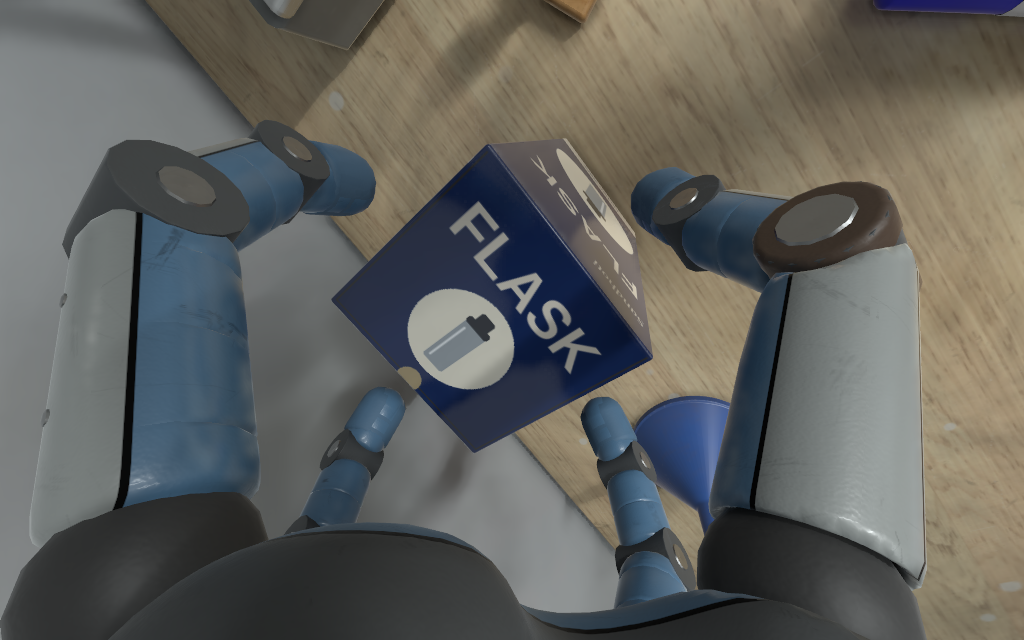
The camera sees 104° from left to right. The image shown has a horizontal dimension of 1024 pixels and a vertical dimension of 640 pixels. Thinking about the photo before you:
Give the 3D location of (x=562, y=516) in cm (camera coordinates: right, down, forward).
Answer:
(5.4, 21.0, 42.9)

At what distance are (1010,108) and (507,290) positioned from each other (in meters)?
0.33

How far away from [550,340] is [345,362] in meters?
0.22

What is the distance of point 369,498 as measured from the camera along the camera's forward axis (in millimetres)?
270

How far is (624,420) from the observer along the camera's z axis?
0.19 meters

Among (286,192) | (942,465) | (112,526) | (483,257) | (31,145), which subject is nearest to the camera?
(112,526)

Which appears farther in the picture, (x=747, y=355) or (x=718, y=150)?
(x=718, y=150)

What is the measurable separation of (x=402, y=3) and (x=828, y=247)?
0.34 meters

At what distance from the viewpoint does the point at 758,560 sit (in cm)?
4.8

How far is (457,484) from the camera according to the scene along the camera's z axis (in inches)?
13.26

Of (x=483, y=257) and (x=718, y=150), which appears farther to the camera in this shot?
(x=718, y=150)

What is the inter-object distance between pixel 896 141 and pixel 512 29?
0.26 metres

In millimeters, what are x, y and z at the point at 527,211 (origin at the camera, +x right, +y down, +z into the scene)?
(5, -35, 128)

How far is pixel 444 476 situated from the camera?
0.33 metres

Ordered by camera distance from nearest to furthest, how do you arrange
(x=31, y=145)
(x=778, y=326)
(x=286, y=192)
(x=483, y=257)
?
(x=778, y=326)
(x=286, y=192)
(x=483, y=257)
(x=31, y=145)

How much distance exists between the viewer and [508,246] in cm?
13.4

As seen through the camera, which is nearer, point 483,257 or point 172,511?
point 172,511

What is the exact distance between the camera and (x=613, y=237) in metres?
0.21

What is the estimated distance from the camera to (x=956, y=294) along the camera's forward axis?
0.918 feet

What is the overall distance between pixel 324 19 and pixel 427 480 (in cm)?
32.6

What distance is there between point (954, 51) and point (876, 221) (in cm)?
29.1

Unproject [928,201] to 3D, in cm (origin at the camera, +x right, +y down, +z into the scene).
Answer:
(27.3, -7.8, 26.2)

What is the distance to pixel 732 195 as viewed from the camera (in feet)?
0.33
